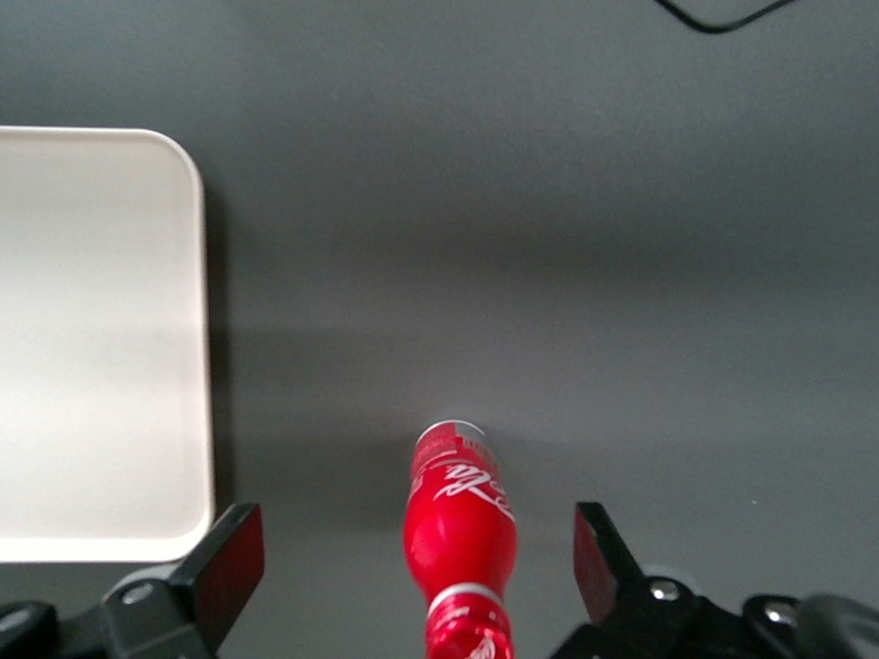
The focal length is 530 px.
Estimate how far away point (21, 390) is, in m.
0.326
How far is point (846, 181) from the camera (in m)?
0.337
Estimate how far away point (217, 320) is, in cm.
33.0
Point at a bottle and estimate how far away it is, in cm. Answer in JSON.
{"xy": [459, 527], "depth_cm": 21.7}
